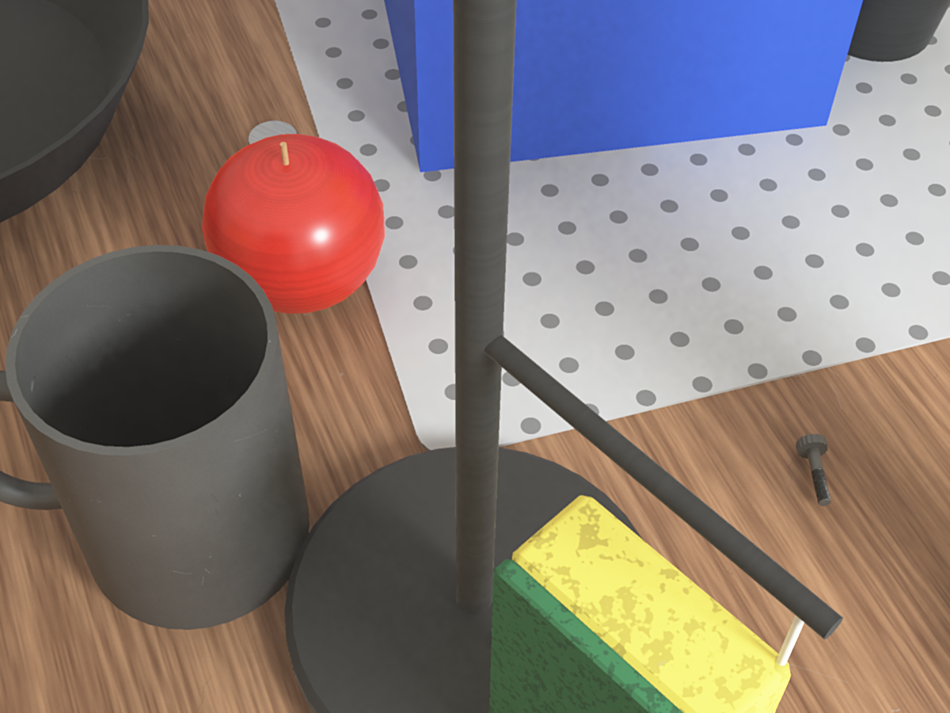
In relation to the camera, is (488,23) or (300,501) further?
(300,501)

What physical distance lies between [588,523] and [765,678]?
6.0 centimetres

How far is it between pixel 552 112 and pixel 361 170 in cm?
11.1

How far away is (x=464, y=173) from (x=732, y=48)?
33.3 centimetres

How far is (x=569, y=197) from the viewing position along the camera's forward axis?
2.017 feet

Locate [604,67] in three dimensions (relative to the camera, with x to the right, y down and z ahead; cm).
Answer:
(5.8, -12.9, 59.3)

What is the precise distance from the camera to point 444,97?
0.591 meters

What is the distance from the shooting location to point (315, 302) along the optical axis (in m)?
0.542

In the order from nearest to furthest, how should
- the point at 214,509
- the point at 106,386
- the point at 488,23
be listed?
the point at 488,23
the point at 214,509
the point at 106,386

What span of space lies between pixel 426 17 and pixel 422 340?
0.442ft

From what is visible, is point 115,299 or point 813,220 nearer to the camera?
point 115,299

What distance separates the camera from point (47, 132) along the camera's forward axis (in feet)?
2.083

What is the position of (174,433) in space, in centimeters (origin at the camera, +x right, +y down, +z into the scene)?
(-11.8, 3.0, 52.1)

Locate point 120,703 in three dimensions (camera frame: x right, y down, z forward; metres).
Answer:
(-0.124, 0.121, 0.463)

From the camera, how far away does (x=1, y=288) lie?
58.0cm

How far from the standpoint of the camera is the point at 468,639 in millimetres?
464

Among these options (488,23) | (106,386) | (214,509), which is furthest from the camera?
(106,386)

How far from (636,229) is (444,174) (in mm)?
94

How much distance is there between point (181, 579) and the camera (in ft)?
1.482

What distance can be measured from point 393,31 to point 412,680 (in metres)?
0.351

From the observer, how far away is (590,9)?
56.6 cm

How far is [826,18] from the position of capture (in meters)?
0.593
